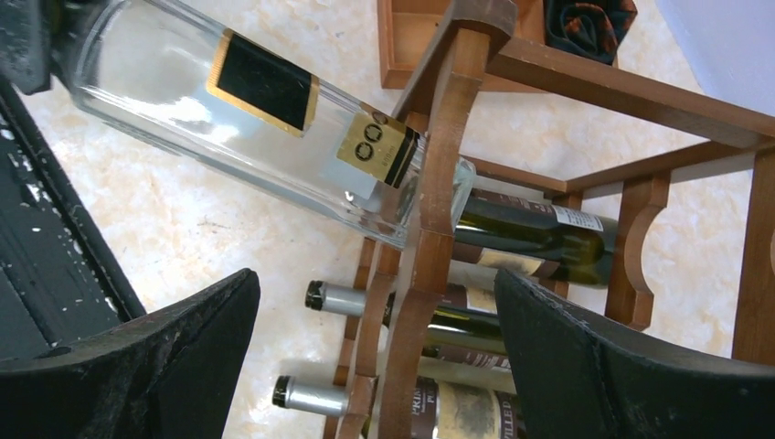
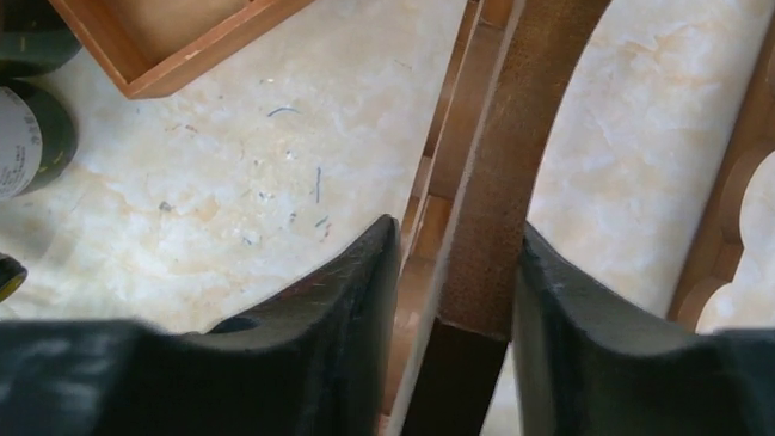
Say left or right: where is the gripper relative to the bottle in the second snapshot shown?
Right
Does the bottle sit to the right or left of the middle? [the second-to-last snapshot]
Left
